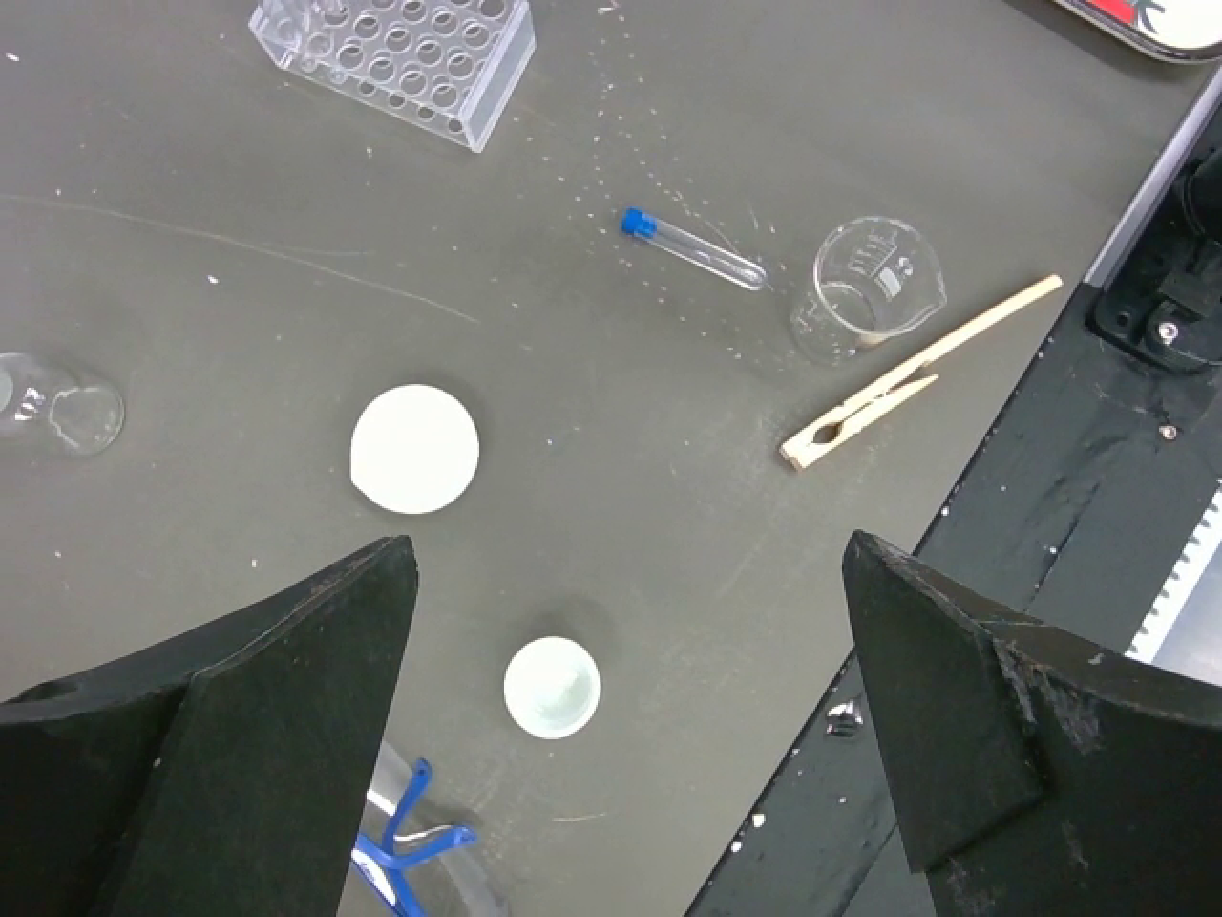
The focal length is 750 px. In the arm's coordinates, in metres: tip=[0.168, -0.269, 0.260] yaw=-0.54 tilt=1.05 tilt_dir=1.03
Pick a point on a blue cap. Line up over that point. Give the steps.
Blue cap: at (638, 224)
Spot straight below the gripper: (635, 578)
Error right in the picture ≈ 0.003 m
Error up in the picture ≈ 0.191 m
Picture right, in the arm's axes = (cos(yaw), sin(yaw)) = (cos(-0.54), sin(-0.54)) = (0.858, -0.514)
Picture up, in the arm's axes = (-sin(yaw), cos(yaw)) = (0.514, 0.858)
Move = error right × picture right + error up × picture up = 0.003 × (0.858, -0.514) + 0.191 × (0.514, 0.858) = (0.101, 0.162) m
Goal = tip + move = (0.168, -0.269) + (0.101, 0.162) = (0.269, -0.107) m
Distance to move = √(0.101² + 0.162²) = 0.191 m
Lined up before moving (within 0.02 m)? 0.191 ≥ 0.02, so no
